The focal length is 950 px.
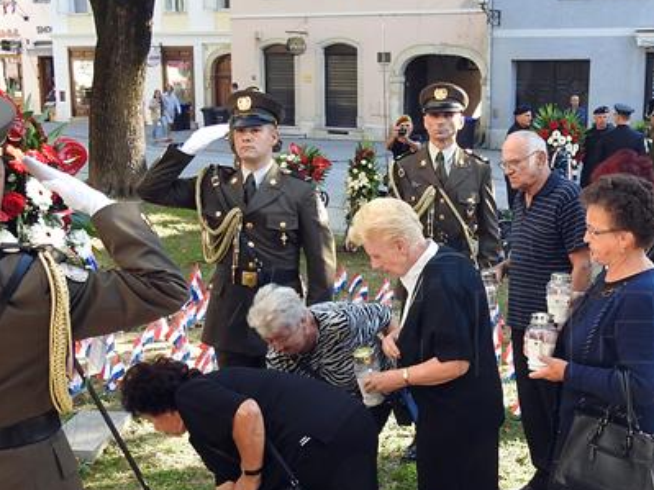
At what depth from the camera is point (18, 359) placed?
2523 millimetres

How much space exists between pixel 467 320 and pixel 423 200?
2681mm

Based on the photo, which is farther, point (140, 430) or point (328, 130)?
point (328, 130)

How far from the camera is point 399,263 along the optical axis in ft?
12.7

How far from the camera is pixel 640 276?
3254mm

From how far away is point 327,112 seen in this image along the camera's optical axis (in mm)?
34566

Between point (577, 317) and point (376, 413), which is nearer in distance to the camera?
point (577, 317)

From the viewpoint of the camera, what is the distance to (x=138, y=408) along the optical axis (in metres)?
3.26

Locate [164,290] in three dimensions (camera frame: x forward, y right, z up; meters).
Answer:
(2.62, -0.44, -0.13)

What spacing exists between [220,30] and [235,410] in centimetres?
3510

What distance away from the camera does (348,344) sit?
4125 millimetres

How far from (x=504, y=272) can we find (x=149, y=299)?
3329 mm

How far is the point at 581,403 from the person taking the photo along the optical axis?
336 centimetres

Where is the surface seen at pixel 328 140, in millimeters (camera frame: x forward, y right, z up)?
(33180, 96, 3582)

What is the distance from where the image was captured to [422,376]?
3.75 m

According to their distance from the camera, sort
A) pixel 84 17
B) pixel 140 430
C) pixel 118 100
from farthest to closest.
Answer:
pixel 84 17 → pixel 118 100 → pixel 140 430

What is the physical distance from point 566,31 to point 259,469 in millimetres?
26620

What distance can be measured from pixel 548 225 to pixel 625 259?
1466 mm

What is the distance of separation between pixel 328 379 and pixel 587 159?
8.83 metres

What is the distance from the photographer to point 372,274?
1044 cm

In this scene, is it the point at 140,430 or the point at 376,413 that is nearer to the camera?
the point at 376,413

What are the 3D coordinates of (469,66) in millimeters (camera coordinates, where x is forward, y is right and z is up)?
(31552, 4733, 5877)

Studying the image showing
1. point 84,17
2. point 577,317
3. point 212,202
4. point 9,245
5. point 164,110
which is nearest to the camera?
point 9,245
